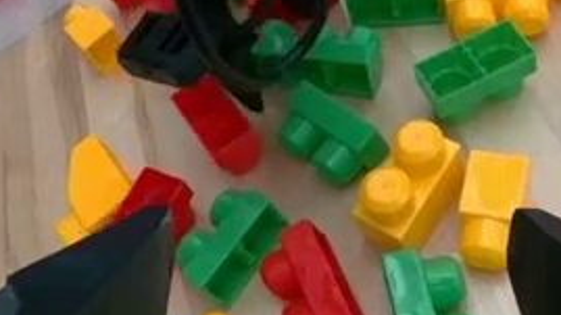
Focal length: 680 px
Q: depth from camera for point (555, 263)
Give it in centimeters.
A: Estimated at 9cm.
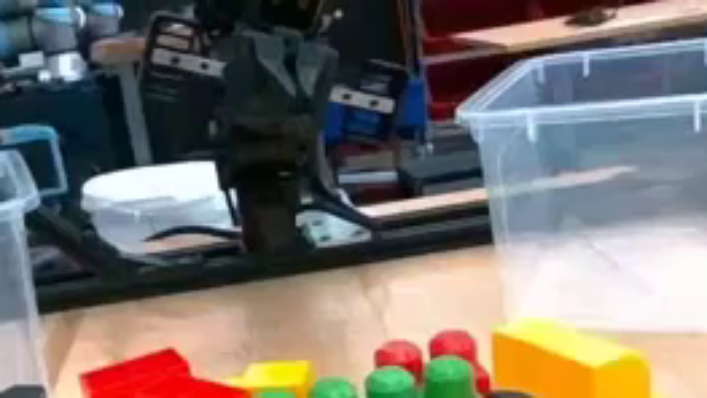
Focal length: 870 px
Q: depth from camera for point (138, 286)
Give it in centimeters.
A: Estimated at 75cm.
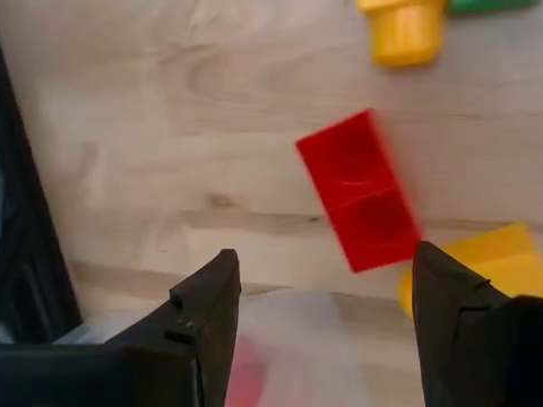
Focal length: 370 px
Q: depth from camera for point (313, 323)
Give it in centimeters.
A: Estimated at 23cm.
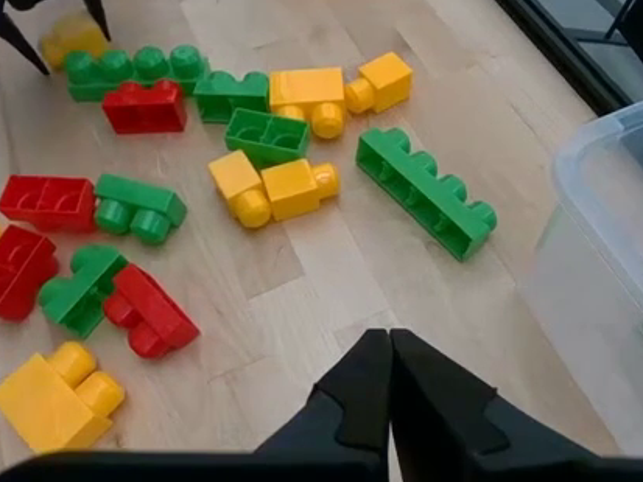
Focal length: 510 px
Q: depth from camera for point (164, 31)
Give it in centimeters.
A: Estimated at 52cm.
